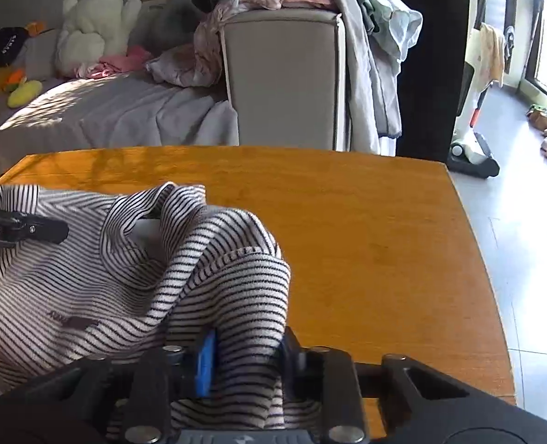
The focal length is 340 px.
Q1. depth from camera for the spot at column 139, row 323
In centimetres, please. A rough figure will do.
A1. Its depth is about 14 centimetres.

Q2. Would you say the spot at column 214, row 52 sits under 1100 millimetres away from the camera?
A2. Yes

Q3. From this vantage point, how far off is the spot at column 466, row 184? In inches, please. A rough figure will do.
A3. Estimated at 52 inches.

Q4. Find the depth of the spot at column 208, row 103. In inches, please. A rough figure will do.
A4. Estimated at 30 inches.

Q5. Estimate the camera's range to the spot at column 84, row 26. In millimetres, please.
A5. The camera is 1166 millimetres from the spot at column 84, row 26.

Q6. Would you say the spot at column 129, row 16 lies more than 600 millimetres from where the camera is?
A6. Yes

